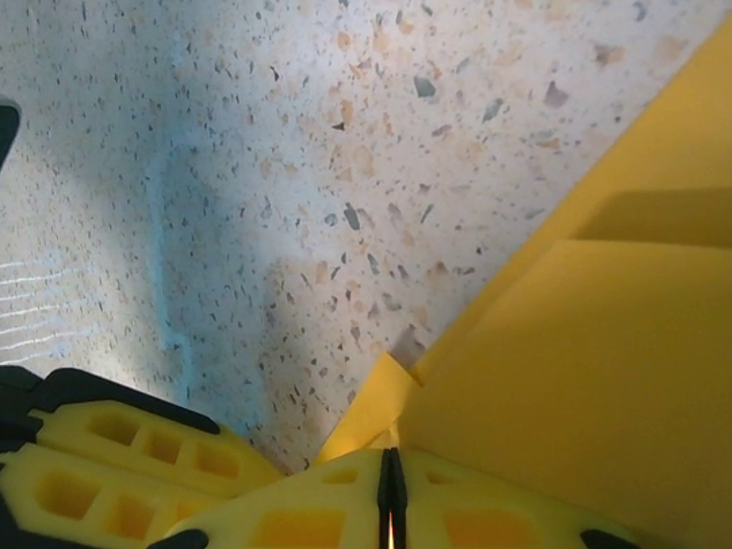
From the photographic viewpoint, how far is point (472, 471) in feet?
0.256

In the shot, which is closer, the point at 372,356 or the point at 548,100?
the point at 548,100

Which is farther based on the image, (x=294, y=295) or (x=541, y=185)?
(x=294, y=295)

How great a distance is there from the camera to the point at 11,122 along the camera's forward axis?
9.3cm

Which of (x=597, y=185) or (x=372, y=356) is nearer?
(x=597, y=185)

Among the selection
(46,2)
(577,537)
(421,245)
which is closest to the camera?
(577,537)

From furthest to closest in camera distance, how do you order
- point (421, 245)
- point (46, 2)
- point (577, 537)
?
point (46, 2) > point (421, 245) > point (577, 537)

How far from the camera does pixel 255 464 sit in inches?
4.80

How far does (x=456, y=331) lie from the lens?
0.081m

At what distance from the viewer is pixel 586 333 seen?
0.062m

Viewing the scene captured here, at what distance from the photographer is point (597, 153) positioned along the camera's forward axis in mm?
62

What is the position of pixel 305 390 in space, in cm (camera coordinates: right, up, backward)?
(-1.3, -2.5, -11.6)

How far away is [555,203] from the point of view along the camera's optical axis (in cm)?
6.7

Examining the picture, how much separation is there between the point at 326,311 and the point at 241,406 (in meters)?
0.049

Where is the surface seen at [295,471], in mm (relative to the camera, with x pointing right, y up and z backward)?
(-17, -47, -125)

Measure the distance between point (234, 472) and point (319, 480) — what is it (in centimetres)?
4.9

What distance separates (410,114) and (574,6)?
0.028 meters

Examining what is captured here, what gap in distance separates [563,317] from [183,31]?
0.112 meters

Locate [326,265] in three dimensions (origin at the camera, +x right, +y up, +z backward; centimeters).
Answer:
(-0.8, 0.2, -10.3)

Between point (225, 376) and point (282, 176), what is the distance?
62 mm

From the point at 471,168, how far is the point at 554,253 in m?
0.018

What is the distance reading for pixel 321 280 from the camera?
0.105 meters

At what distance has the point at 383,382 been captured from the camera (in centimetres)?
9.6
